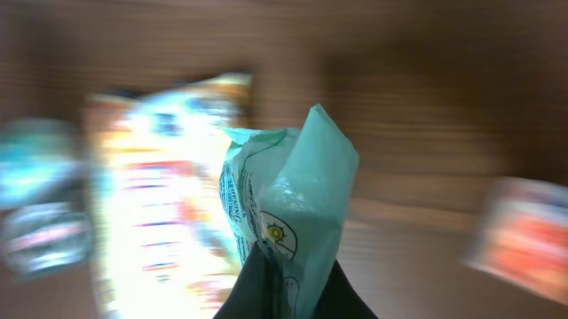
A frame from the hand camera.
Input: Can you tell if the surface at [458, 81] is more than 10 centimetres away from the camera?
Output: yes
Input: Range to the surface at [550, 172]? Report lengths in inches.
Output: 8.8 inches
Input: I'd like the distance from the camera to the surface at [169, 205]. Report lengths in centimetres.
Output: 21.9 centimetres
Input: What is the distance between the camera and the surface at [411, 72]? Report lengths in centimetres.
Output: 23.9 centimetres
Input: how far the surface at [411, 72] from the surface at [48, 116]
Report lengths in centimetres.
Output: 33.7 centimetres
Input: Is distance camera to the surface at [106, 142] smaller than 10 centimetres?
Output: no
